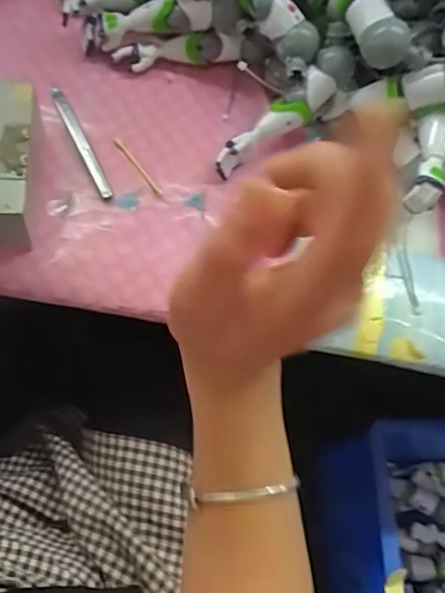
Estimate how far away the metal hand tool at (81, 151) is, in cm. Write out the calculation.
Opposite edges: (53, 87), (110, 200)
True size parallel to the image plane ≈ 11.2 cm
Size in pixels = sqrt((110 - 53)^2 + (200 - 87)^2) = 127 px
Focal length ≈ 540 px
Depth = focal length * true size / size in pixels = 540 * 11.2 / 127 = 47.6 cm
